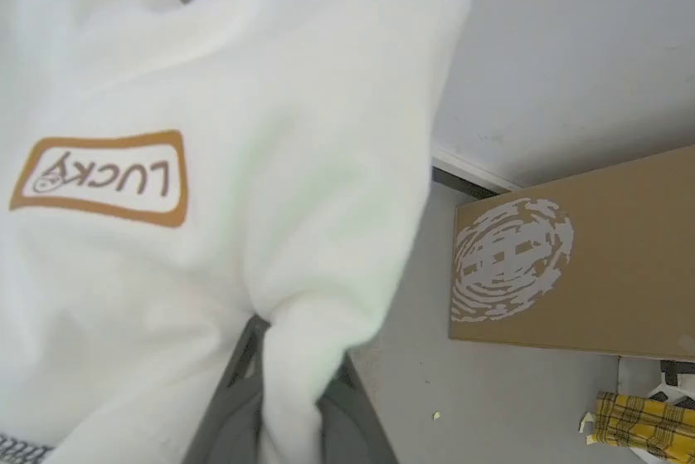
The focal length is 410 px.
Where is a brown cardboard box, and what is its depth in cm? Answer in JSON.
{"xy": [651, 256], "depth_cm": 48.9}
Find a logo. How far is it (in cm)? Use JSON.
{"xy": [514, 246], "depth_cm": 63.4}
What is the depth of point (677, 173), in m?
0.47
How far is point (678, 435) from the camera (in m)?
0.77
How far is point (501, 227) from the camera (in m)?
0.66
